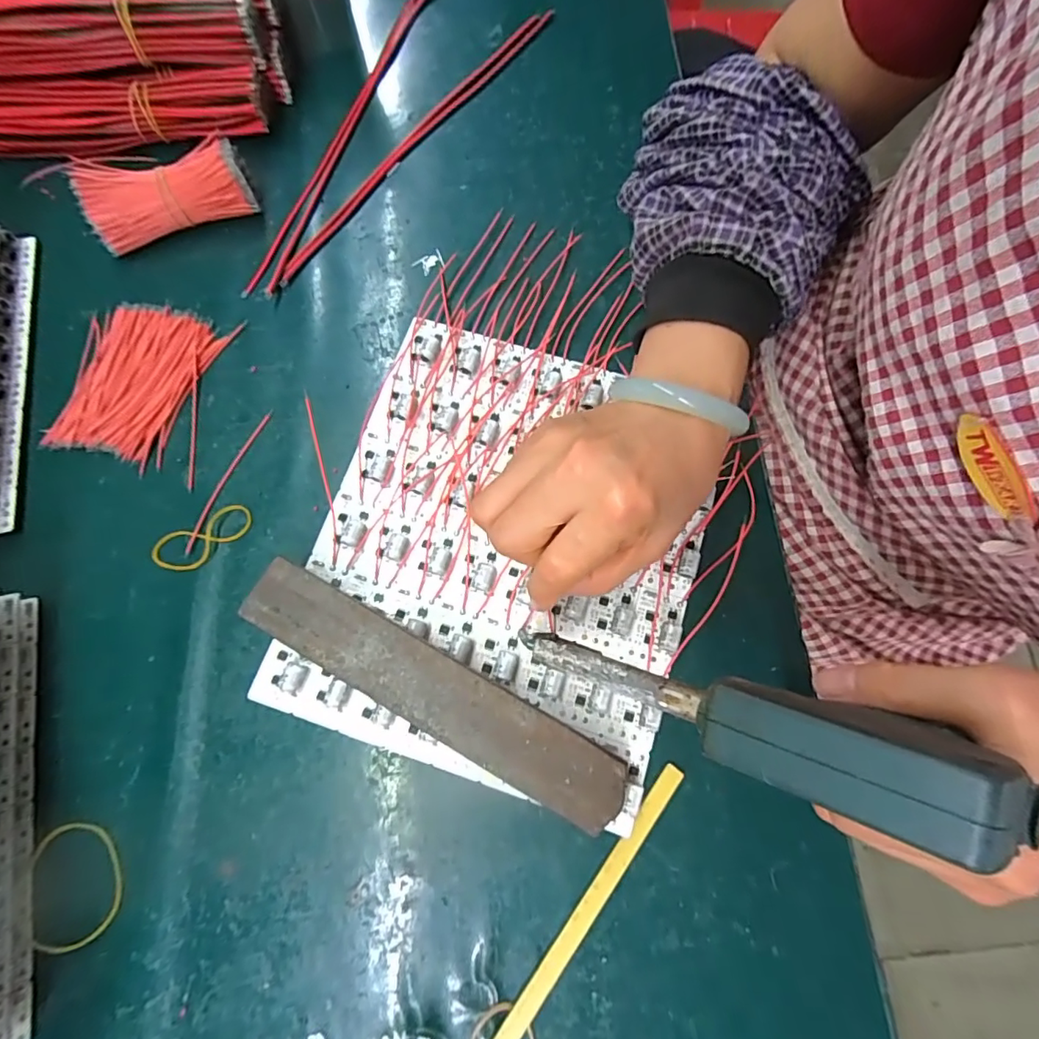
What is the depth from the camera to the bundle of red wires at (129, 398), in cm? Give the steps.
Opposite edges: (41, 443), (243, 327)
Real span parallel to the image plane ≈ 14.0 cm
Span in the image = √((243 - 41)² + (443 - 327)²) = 233 px
Focal length ≈ 530 px
Distance from the camera = focal length · real span / span in the image = 530 · 14.0 / 233 = 31.8 cm
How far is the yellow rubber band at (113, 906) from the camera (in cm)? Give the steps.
Opposite edges: (75, 821), (75, 952)
Real span parallel to the image plane ≈ 6.3 cm
Span in the image = 952 - 821 = 131 px
Distance from the camera = focal length · real span / span in the image = 530 · 6.3 / 131 = 25.5 cm
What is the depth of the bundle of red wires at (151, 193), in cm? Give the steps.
Opposite edges: (82, 214), (239, 165)
Real span parallel to the image plane ≈ 10.6 cm
Span in the image = √((239 - 82)² + (214 - 165)²) = 164 px
Distance from the camera = focal length · real span / span in the image = 530 · 10.6 / 164 = 34.3 cm
